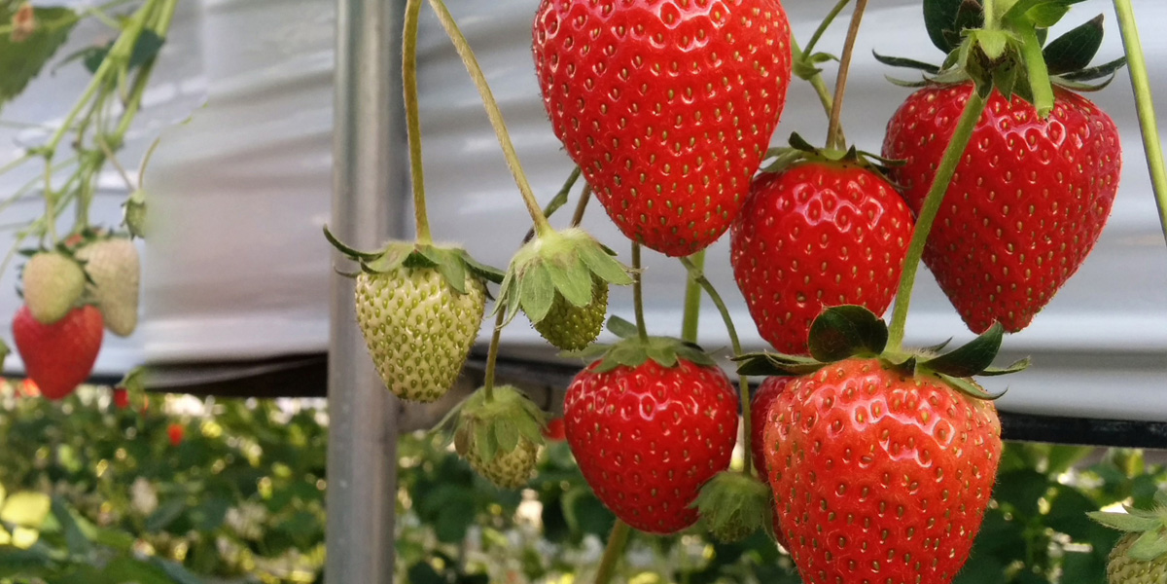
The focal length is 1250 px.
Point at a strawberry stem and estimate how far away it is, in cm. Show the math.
Pixel: (933, 210)
Edges: (888, 346), (986, 5)
Apparent span = √((986 - 888)² + (346 - 5)²) = 355 px
Actual span ≈ 5.1 cm
Depth = focal length · actual span / apparent span = 1250 · 5.1 / 355 = 18.0 cm
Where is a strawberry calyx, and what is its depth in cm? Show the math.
Pixel: (871, 345)
Edges: (734, 358), (1028, 363)
Apparent span = √((1028 - 734)² + (363 - 358)²) = 294 px
Actual span ≈ 4.3 cm
Depth = focal length · actual span / apparent span = 1250 · 4.3 / 294 = 18.3 cm
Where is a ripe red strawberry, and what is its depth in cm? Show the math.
Pixel: (1007, 197)
Edges: (996, 91), (1023, 327)
Apparent span = √((1023 - 996)² + (327 - 91)²) = 238 px
Actual span ≈ 4.0 cm
Depth = focal length · actual span / apparent span = 1250 · 4.0 / 238 = 21.0 cm
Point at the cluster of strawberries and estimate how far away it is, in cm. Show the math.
Pixel: (75, 308)
Edges: (36, 384), (111, 235)
Apparent span = √((111 - 36)² + (384 - 235)²) = 167 px
Actual span ≈ 6.6 cm
Depth = focal length · actual span / apparent span = 1250 · 6.6 / 167 = 49.4 cm
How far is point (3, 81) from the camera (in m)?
0.526
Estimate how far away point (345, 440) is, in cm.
31.2
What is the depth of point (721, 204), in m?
0.190
